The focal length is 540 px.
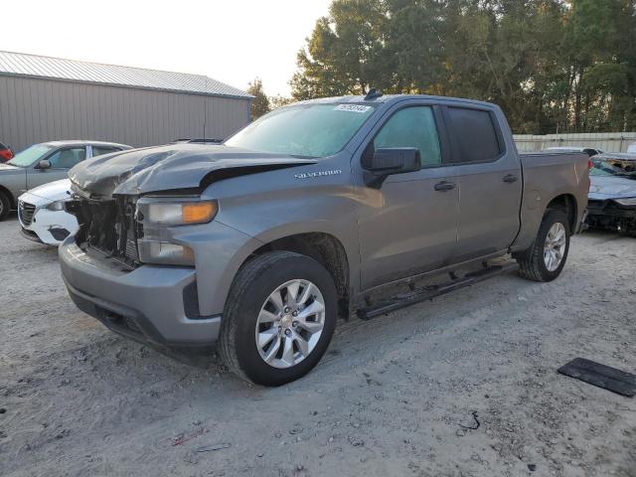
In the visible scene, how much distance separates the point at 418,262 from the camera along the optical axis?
14.4 feet

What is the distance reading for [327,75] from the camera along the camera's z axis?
41312mm

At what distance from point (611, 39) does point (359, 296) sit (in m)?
35.5

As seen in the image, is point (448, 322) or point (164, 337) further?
point (448, 322)

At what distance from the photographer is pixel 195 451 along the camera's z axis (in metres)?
2.82

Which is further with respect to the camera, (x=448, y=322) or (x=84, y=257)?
(x=448, y=322)

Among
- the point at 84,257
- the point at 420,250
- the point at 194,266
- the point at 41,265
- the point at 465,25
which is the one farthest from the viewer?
the point at 465,25

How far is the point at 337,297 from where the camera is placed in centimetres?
388

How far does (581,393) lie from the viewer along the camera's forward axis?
352 cm

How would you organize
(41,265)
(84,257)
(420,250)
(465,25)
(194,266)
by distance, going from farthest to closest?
(465,25) → (41,265) → (420,250) → (84,257) → (194,266)

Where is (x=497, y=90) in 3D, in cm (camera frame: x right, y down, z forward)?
(1294, -1064, 3891)

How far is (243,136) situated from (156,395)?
237cm

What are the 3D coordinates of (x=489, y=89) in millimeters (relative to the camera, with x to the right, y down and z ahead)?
(12244, -10611, 38531)

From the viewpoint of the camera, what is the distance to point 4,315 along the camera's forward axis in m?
4.74

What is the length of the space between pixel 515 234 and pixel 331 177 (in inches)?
103

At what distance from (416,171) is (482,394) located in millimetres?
1719

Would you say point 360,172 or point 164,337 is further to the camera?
point 360,172

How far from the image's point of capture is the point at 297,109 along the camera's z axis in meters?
4.77

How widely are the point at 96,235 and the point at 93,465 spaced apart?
1702 mm

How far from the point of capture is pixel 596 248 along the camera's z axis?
8336 millimetres

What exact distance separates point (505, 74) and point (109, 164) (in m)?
37.3

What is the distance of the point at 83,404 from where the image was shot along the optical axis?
3256 millimetres

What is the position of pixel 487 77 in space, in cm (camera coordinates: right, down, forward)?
(1211, -1154, 3856)
